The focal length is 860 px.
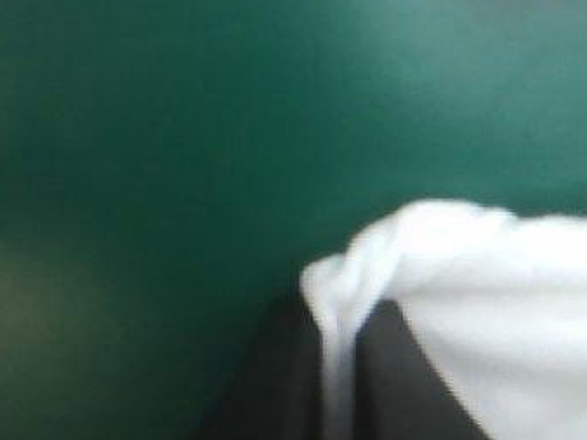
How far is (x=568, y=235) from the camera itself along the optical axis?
115 mm

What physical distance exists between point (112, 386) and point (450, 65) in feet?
0.211

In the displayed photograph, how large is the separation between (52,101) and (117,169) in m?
0.012

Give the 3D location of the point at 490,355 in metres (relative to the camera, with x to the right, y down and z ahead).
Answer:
(0.027, 0.019, 0.120)

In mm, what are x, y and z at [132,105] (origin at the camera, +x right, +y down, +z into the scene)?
(-20, -14, 108)

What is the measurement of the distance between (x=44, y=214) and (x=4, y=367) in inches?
0.92

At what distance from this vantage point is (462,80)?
0.110 meters

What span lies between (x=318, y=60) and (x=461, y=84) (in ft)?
0.062

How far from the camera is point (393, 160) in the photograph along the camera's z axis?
113 millimetres

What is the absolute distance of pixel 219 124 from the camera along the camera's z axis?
4.32 inches

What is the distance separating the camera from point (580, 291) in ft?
0.386

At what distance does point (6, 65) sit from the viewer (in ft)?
0.350

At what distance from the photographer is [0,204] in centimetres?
11.3

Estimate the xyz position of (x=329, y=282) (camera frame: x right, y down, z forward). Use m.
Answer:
(0.005, 0.008, 0.114)

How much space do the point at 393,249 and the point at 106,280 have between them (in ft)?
0.126

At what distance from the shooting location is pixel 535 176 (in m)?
0.115

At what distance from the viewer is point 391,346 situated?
10.1 centimetres

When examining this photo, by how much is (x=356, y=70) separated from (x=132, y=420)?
59 millimetres
